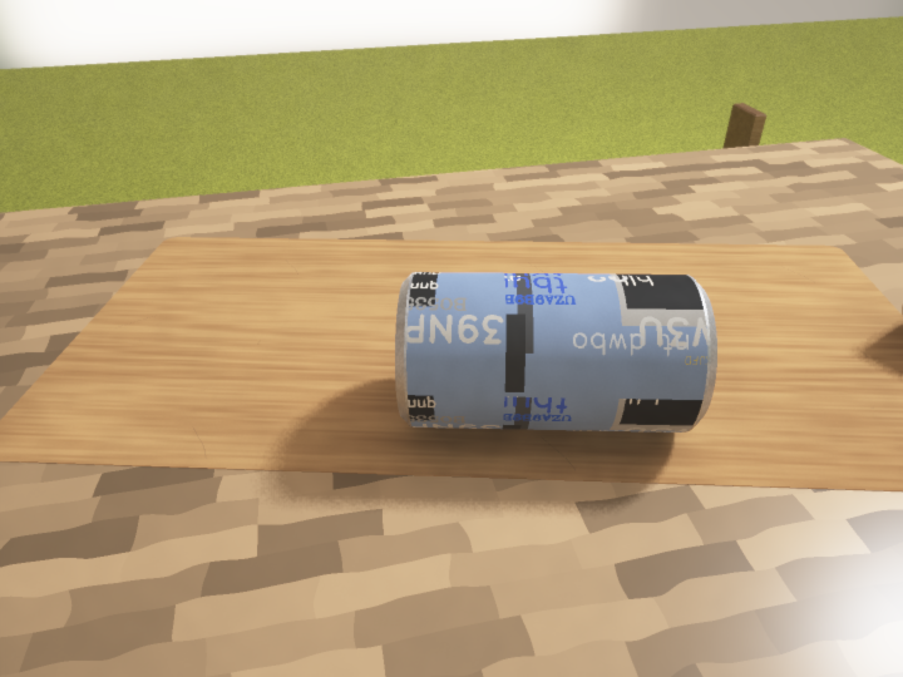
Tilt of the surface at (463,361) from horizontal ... 61 degrees
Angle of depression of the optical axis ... 36 degrees
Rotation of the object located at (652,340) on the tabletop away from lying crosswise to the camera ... 3 degrees
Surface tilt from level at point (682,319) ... 30 degrees
